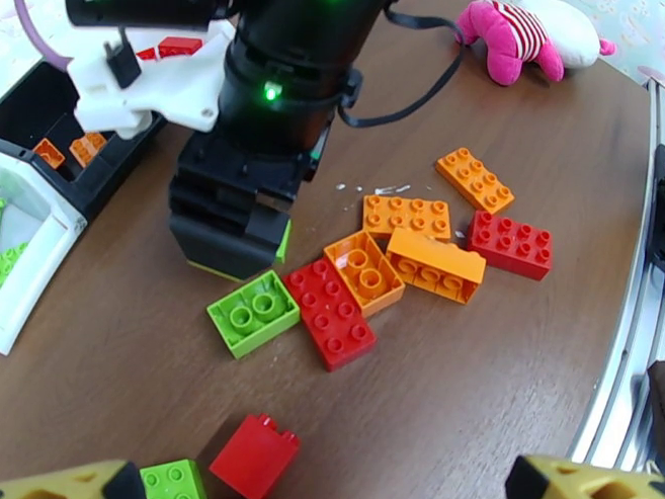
(1) If the green square brick near 174,490 is going to bump into the orange brick near 476,182 by moving sideways, it has to move which way in the picture, right or left?
Solution: right
(2) With x increasing rightward in the image, would sorting the list [the orange brick near 476,182, the green square brick near 174,490] by ascending x leave it unchanged?
Solution: no
(3) Someone ordered these by distance from the lens, farthest first: the green square brick near 174,490, then the orange brick near 476,182. Is that correct or wrong?
Solution: wrong
(4) Measuring sideways from the black bin near 36,108, which edge of the frame, right or left, could a ruler reach only in the longest distance?
Solution: right
(5) Calling sorted(objects, key=lambda o: o.y) on pixel coordinates with y pointing down, which is last, the green square brick near 174,490 or the orange brick near 476,182?
Solution: the green square brick
